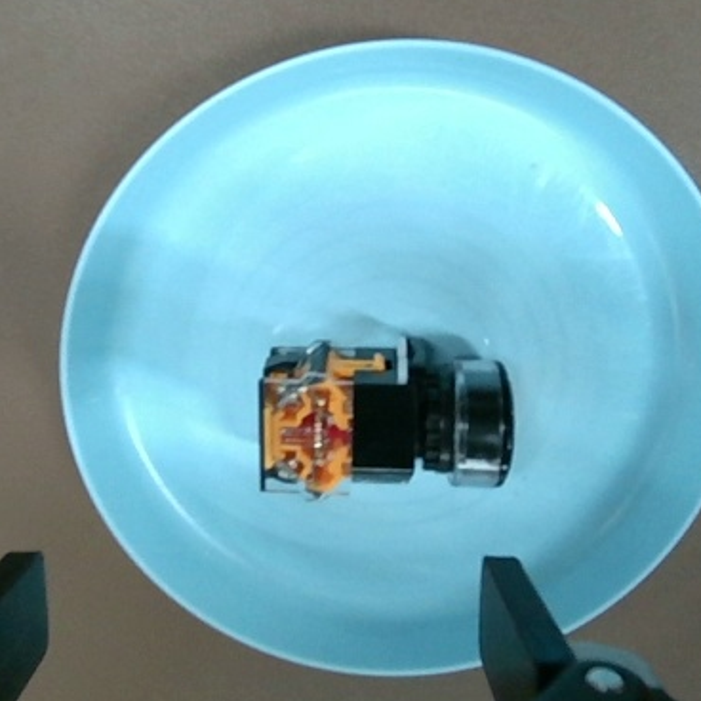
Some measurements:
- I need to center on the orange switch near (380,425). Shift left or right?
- I'd say right.
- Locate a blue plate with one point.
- (606,214)
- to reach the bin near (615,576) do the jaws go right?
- The camera can't see the bin from here.
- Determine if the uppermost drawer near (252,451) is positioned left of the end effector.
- I can't see the uppermost drawer here.
